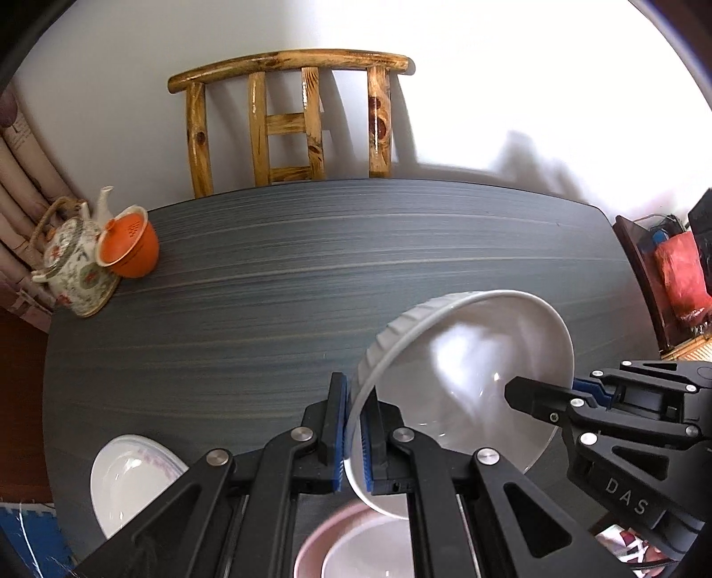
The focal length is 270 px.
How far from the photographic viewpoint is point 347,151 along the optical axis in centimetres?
51.2

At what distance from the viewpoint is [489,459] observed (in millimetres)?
61

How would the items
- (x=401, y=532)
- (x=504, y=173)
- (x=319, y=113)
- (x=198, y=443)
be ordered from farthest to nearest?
(x=504, y=173), (x=319, y=113), (x=198, y=443), (x=401, y=532)

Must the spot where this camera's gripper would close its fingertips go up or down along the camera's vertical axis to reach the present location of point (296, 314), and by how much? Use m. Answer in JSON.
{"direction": "up", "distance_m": 0.026}

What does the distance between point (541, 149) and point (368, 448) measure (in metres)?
0.71

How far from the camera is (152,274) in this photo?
293 millimetres

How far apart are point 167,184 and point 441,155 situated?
64.6cm

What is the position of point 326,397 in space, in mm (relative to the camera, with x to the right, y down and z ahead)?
(-24, 87, 252)

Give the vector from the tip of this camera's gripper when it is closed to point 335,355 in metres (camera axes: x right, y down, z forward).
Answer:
(-0.016, 0.014, 0.139)

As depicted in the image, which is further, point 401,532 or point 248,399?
point 248,399

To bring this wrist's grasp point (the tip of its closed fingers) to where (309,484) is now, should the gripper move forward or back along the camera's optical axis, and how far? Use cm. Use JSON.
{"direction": "back", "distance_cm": 6.7}

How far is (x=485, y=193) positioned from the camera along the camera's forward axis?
0.39 metres

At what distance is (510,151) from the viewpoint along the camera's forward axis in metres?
0.47

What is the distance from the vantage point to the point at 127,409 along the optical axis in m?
0.22

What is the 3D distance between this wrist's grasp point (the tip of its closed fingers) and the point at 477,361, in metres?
0.07

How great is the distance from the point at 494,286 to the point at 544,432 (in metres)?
0.23

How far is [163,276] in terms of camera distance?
29.3 centimetres

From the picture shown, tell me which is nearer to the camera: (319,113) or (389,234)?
(389,234)

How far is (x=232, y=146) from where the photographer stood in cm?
46.1

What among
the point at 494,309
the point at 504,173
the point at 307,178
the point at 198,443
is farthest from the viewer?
the point at 504,173

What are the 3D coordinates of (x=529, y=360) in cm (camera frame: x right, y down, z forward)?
(10.4, 3.2, 13.2)

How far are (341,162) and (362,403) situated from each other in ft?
1.87

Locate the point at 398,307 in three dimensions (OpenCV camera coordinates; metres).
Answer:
(0.051, 0.000, 0.294)

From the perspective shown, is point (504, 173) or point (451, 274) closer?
point (451, 274)

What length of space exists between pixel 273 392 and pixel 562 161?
2.585 feet

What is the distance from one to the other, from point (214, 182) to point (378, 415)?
646mm

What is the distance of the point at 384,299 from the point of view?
0.976 ft
